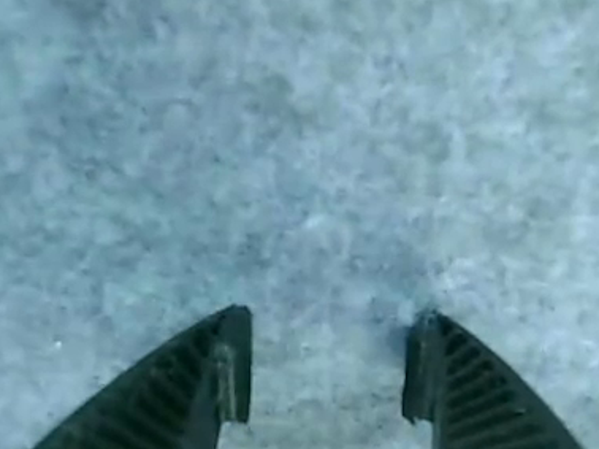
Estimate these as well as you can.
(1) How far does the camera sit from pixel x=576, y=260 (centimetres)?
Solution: Approximately 11.2 cm.
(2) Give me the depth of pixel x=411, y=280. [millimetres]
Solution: Roughly 114 mm.
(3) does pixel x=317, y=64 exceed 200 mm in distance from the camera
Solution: no
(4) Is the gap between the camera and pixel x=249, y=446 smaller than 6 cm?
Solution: no
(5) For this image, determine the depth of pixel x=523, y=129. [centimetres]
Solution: About 10.4 cm from the camera.
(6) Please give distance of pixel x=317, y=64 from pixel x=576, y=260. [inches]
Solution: 2.0 in or so.
